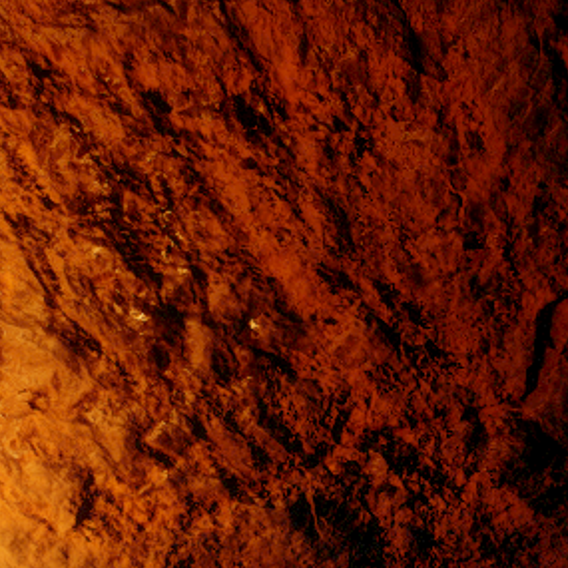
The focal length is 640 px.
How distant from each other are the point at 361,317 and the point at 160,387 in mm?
654

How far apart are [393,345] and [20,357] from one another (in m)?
1.09

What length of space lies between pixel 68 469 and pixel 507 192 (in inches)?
63.6

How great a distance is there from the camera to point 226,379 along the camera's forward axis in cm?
194

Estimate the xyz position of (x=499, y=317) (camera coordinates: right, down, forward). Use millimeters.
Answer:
(581, 90, 1648)

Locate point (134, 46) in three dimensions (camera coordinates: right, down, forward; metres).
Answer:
(-0.31, -0.52, 1.63)

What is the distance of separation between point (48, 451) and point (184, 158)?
1071mm

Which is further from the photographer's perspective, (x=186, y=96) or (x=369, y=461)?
(x=369, y=461)

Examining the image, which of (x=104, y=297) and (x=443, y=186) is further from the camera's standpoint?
(x=104, y=297)

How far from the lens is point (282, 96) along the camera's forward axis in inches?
61.1

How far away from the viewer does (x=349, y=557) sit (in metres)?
2.12

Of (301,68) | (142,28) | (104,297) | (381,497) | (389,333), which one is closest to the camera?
(301,68)

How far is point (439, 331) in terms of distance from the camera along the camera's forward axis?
1.73m

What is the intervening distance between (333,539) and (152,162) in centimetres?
131

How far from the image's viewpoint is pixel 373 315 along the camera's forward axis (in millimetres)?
1767

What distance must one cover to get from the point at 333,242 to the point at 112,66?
0.64 metres

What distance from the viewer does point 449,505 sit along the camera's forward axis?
2001 millimetres

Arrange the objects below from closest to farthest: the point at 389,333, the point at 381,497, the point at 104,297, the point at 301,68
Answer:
the point at 301,68 < the point at 389,333 < the point at 104,297 < the point at 381,497

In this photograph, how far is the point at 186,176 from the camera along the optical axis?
1732mm

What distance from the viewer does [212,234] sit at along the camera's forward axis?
1.76m

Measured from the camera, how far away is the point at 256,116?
1.60 meters

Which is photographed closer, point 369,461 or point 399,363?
point 399,363

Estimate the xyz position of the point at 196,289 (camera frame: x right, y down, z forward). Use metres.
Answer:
(-0.22, 0.03, 1.85)
